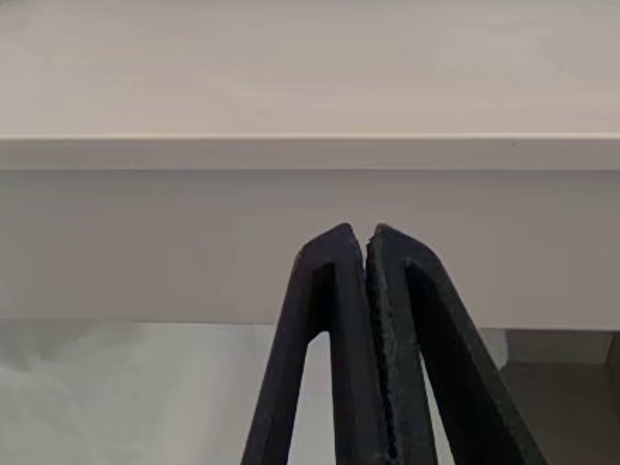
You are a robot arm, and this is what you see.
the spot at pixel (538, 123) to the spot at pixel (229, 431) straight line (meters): 0.30
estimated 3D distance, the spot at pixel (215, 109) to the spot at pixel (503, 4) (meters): 0.14
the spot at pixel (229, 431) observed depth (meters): 0.55
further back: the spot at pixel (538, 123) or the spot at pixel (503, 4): spot at pixel (503, 4)
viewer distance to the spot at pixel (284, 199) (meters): 0.35
